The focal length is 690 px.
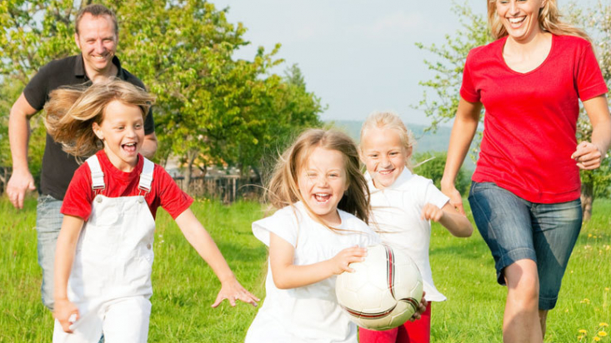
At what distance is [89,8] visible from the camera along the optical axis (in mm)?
4423

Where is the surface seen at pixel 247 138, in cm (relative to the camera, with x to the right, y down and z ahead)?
(-293, -165, 3445)

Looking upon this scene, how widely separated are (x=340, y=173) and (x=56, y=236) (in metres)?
1.99

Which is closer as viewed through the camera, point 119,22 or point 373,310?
point 373,310

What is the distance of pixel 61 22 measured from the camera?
64.7 ft

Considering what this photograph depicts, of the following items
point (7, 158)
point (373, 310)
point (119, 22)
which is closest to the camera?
point (373, 310)

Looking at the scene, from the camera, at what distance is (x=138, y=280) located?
3.46m

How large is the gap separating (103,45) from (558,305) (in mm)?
5065

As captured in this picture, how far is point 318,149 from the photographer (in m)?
3.34

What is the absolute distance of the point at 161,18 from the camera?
30.9 metres

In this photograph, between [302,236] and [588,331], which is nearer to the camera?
[302,236]

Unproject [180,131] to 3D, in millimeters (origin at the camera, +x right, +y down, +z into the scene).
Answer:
(-5628, -1819, 30847)

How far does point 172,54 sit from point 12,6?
1391 cm

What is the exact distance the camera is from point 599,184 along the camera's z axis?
2189 cm

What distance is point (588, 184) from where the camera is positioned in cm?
2007

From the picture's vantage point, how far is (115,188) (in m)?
3.44

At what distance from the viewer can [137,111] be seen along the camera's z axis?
11.6ft

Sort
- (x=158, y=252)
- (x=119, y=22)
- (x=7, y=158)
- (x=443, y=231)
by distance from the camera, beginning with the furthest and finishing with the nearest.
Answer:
(x=7, y=158) → (x=119, y=22) → (x=443, y=231) → (x=158, y=252)

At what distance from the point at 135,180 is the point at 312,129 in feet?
3.08

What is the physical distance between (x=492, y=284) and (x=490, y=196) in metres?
5.21

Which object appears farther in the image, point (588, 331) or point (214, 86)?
point (214, 86)

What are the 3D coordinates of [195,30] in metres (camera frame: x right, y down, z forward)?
(-4.84, -6.21, 30.12)

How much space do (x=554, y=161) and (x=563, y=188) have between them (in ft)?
0.61
